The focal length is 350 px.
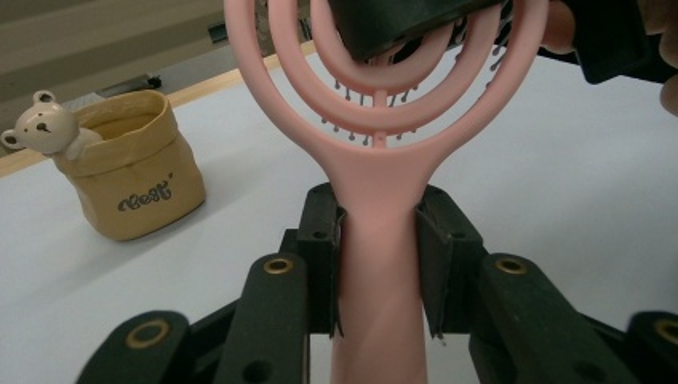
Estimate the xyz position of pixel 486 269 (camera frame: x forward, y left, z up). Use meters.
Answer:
(0.064, -0.027, -0.014)

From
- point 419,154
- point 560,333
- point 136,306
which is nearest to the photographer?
point 560,333

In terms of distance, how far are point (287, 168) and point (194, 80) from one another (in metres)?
1.913

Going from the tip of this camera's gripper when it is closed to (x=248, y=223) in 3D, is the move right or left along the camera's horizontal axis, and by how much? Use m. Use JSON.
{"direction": "left", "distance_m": 0.074}

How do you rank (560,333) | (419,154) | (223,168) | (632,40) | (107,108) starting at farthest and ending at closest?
(223,168) → (107,108) → (632,40) → (419,154) → (560,333)

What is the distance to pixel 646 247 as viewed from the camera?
0.199 meters

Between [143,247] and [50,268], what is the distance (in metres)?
0.063

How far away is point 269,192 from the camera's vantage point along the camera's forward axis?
0.270m

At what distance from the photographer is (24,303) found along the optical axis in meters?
0.218

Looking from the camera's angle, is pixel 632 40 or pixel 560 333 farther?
pixel 632 40

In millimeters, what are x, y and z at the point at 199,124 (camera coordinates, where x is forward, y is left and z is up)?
(363, 147, 71)

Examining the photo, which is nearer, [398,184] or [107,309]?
[398,184]

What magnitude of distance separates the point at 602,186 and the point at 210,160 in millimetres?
306

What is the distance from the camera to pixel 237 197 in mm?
270

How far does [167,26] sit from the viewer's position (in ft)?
4.182

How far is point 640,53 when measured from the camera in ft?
0.343

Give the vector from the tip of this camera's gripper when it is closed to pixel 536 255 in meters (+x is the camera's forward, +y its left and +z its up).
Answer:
(0.090, -0.107, -0.030)

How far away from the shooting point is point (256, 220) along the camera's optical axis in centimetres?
25.0

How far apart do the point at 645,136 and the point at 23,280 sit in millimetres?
465

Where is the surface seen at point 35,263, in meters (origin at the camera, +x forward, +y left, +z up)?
(0.242, 0.213, -0.050)

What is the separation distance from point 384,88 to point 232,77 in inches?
18.42

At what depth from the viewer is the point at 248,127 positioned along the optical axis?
0.346 metres

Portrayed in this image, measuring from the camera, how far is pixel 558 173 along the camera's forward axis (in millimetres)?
251

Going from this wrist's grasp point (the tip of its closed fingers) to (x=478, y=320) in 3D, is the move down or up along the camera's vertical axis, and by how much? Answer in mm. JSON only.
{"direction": "down", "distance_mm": 18}

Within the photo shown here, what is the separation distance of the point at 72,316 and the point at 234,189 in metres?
0.129

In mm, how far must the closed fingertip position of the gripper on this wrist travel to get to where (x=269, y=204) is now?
160

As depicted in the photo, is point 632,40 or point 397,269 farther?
point 632,40
